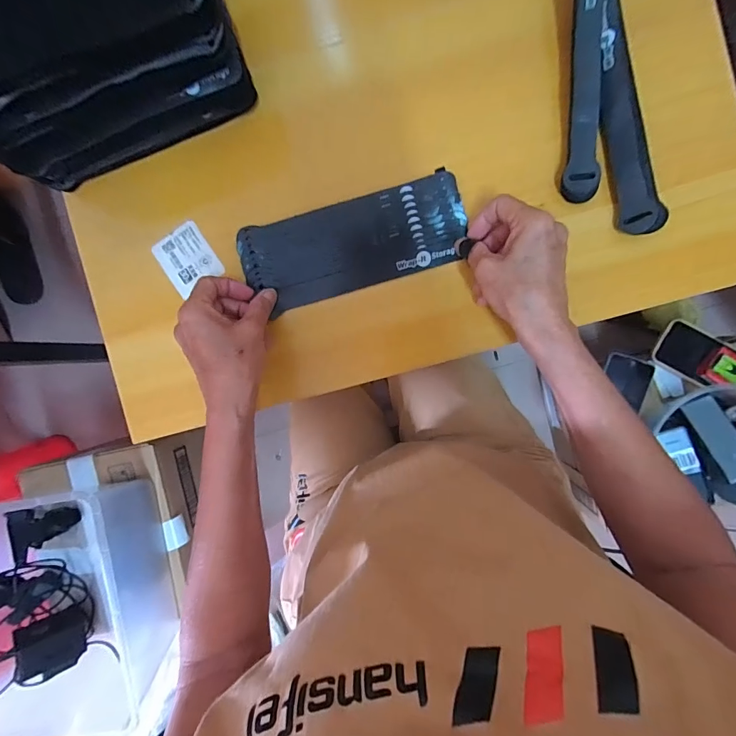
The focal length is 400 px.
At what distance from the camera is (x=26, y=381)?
94.0 centimetres

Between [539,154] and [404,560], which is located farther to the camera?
[539,154]

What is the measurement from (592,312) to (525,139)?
0.164m

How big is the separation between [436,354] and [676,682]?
0.262 meters

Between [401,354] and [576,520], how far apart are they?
0.223 metres

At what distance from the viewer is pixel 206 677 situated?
0.279 m

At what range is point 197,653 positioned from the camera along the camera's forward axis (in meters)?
0.283

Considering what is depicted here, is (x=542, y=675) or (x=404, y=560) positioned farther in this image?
(x=404, y=560)

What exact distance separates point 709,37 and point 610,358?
1.421 feet

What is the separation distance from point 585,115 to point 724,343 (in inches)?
20.97

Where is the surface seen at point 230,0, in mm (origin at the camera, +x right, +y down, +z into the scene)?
(-144, -385, 418)

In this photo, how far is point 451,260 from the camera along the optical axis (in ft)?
1.172

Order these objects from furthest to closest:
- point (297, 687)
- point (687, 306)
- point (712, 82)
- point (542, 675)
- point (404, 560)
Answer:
point (687, 306)
point (712, 82)
point (404, 560)
point (297, 687)
point (542, 675)

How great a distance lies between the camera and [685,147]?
1.113 ft

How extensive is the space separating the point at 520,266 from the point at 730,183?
8.69 inches

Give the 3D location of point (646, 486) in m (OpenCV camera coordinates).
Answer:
(0.191, 0.081, 0.273)

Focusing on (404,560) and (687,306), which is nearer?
(404,560)

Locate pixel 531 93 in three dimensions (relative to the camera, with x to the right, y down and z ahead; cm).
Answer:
(14.4, -24.1, 35.2)

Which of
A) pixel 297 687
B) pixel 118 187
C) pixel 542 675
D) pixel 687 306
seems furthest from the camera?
pixel 687 306

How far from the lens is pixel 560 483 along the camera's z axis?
1.348 ft

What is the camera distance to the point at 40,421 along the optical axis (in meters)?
0.965

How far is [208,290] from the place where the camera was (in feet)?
1.082

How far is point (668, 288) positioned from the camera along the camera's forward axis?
0.342 metres
